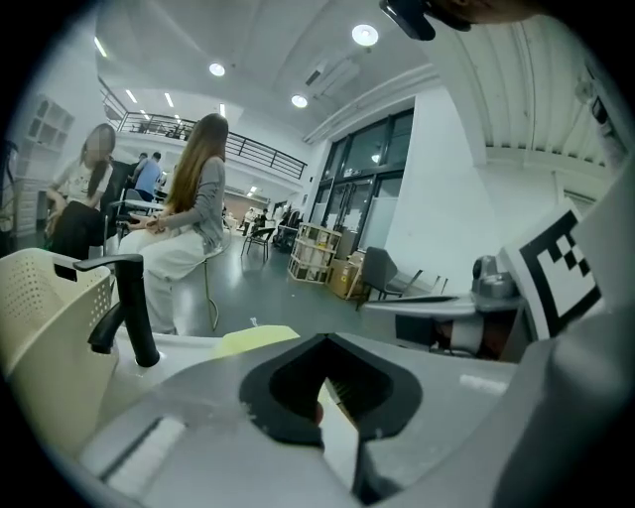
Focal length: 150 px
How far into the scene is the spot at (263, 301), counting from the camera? Roughly 141 centimetres from the viewpoint.
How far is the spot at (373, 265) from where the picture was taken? The camera is 156 centimetres from the spot at (373, 265).
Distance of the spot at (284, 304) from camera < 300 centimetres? Yes
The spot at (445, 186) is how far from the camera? Approximately 165 centimetres.
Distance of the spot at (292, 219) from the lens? Estimated at 499 centimetres.
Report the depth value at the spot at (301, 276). It's roughly 232 centimetres from the lens.
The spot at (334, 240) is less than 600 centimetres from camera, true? Yes
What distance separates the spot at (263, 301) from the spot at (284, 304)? roughly 21 centimetres
